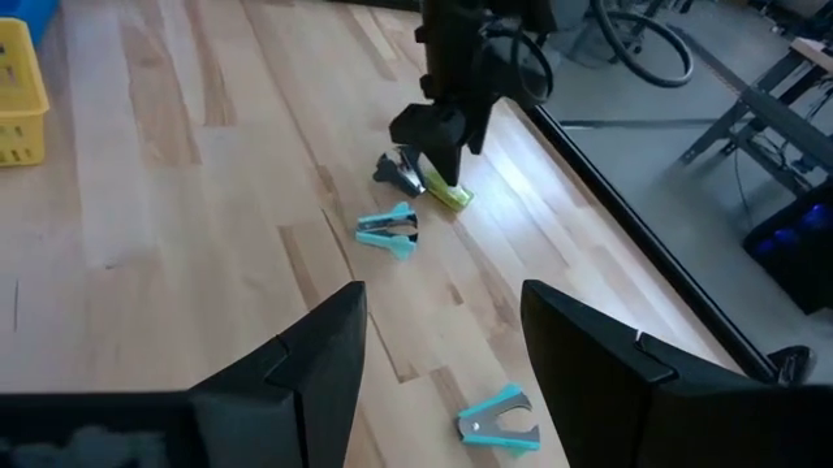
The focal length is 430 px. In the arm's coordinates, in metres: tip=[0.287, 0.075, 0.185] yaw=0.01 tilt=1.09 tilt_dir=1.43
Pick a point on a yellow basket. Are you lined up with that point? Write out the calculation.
Yellow basket: at (27, 118)
Going straight down, the gripper lands: below the image
Error right in the image: about -0.240 m
Error up in the image: about 0.182 m
Image right, in the arm's axes = (cos(yaw), sin(yaw)) = (cos(0.01), sin(0.01)) = (1.000, 0.010)
Image up, in the arm's axes = (-sin(yaw), cos(yaw)) = (-0.010, 1.000)
Move = error right * image right + error up * image up = -0.240 * (1.000, 0.010) + 0.182 * (-0.010, 1.000) = (-0.242, 0.180) m
Goal = tip + move = (0.287, 0.075) + (-0.242, 0.180) = (0.045, 0.255) m
Distance to move = sqrt((-0.242)^2 + 0.180^2) = 0.302 m
Lined up (within 0.02 m)? 0.302 >= 0.02, so no
